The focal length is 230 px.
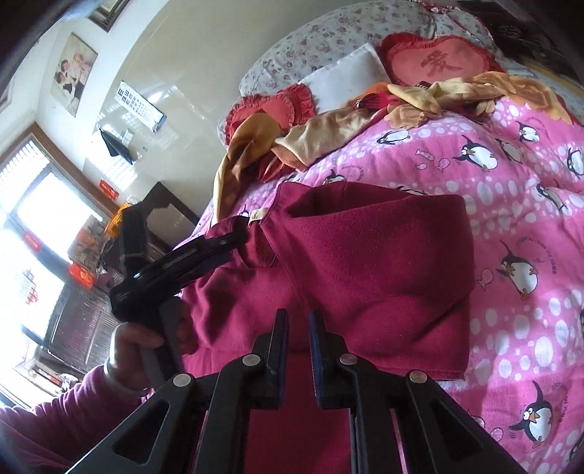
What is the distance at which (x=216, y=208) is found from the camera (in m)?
0.43

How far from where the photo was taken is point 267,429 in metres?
0.18

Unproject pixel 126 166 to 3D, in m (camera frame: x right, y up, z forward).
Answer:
(-1.487, 0.826, 1.470)

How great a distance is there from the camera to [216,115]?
3.695 feet

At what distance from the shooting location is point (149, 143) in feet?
4.24

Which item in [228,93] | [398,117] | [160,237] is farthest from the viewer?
[160,237]

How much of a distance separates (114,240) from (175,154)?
2.508 feet

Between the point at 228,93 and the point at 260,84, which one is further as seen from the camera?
the point at 228,93

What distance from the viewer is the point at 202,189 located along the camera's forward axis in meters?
1.65

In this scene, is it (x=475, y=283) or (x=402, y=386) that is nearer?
(x=402, y=386)

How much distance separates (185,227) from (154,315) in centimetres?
210.4

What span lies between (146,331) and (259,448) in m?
0.16

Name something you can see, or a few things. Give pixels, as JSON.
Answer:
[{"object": "pink penguin blanket", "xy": [511, 226]}, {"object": "purple sleeve", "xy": [55, 419]}, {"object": "heart-shaped cushion", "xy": [438, 62]}]

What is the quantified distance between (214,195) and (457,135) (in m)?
0.43

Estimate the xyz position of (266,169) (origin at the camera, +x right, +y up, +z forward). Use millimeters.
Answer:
(-51, 171, 402)

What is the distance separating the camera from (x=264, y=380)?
0.07 metres

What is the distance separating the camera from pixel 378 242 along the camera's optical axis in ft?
0.46

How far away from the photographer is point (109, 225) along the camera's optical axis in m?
1.28
